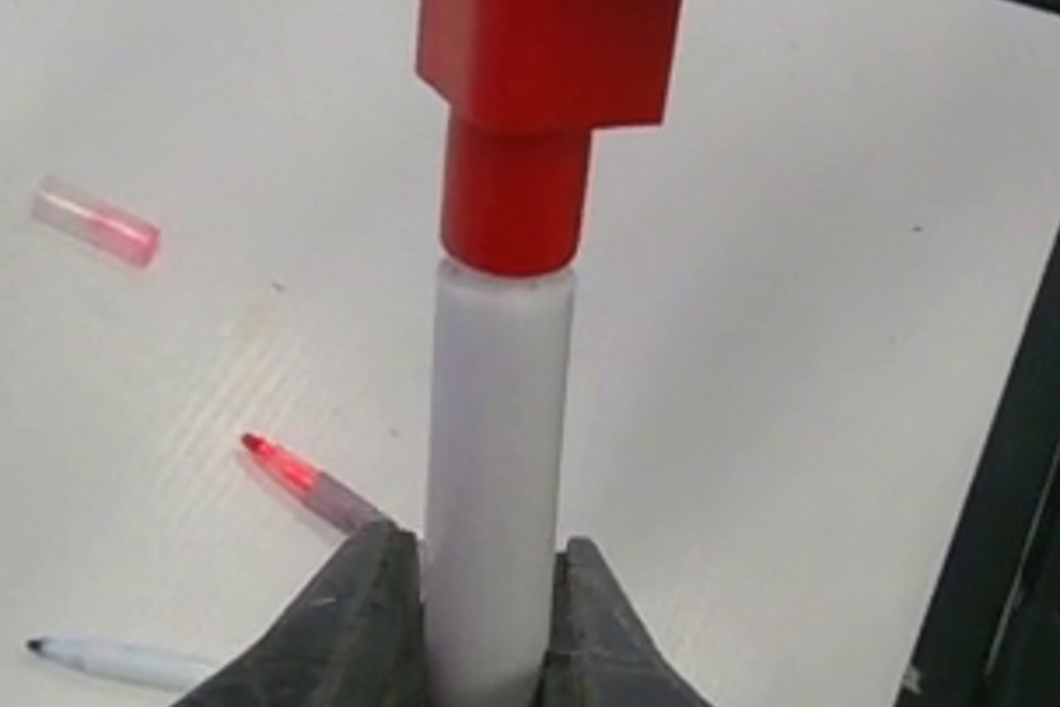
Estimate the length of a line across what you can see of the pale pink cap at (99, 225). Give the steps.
Real size: about 4.1 cm
Edge pixels: (35, 196), (156, 251)
Size in the image = sqrt((156 - 35)^2 + (251 - 196)^2) = 133 px
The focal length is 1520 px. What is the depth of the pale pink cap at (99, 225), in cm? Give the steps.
Depth = focal length * real size / size in the image = 1520 * 4.1 / 133 = 46.9 cm
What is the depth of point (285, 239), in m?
0.502
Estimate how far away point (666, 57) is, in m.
0.089
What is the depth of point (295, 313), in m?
0.489
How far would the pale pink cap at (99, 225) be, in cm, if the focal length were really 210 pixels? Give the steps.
Depth = focal length * real size / size in the image = 210 * 4.1 / 133 = 6.5 cm
